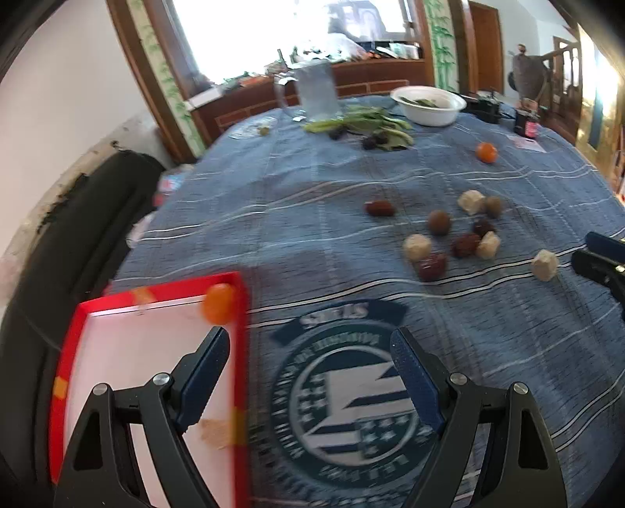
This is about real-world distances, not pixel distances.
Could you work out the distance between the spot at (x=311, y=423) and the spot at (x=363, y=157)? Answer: 0.323 meters
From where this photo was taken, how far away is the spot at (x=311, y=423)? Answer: 0.132 meters
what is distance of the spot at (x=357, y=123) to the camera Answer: 0.379 meters
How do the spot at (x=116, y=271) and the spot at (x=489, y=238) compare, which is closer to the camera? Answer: the spot at (x=489, y=238)
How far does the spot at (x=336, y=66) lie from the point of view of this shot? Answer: 0.788 meters
